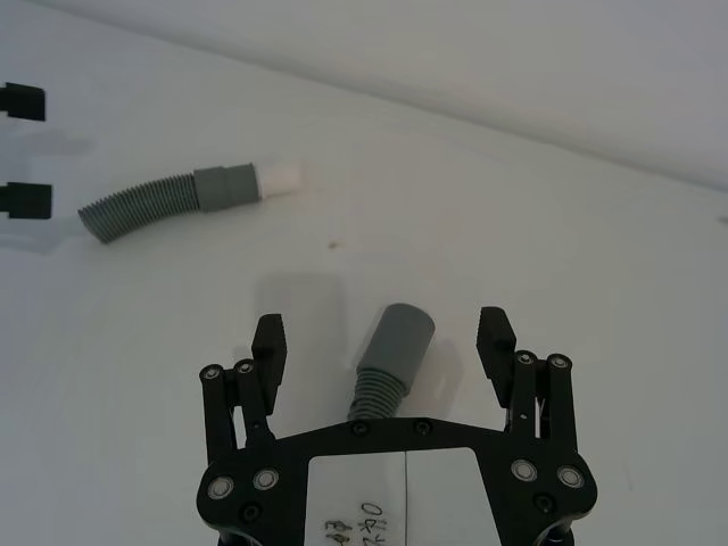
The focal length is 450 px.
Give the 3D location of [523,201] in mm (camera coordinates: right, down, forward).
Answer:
(104, -47, 294)

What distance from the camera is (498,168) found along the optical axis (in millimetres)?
311

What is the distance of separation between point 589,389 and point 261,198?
0.22m

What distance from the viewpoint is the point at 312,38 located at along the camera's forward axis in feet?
1.15

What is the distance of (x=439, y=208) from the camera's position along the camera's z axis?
0.29m

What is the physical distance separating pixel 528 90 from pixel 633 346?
191 mm

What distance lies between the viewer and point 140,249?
0.26 metres

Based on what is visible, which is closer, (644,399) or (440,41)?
(644,399)

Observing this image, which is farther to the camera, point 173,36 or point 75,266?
point 173,36

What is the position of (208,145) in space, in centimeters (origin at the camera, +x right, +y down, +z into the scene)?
(-11.0, -8.9, 31.0)

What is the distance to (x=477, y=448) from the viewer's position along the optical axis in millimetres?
111

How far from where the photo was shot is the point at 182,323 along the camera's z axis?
234 mm

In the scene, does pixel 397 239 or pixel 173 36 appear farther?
pixel 173 36

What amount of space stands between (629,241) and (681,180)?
0.276ft

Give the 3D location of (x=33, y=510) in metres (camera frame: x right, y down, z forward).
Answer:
(-0.139, 0.099, 0.186)

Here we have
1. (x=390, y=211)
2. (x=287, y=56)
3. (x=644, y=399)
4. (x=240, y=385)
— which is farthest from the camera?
(x=287, y=56)

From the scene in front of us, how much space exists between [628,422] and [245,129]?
0.980 feet

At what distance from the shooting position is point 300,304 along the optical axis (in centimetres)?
24.4

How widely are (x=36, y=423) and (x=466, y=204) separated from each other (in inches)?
10.26

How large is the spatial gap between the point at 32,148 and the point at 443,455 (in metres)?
0.34

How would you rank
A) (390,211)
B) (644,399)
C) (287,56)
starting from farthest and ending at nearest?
1. (287,56)
2. (390,211)
3. (644,399)

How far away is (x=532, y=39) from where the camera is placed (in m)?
0.29

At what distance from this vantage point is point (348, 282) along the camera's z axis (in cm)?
25.3
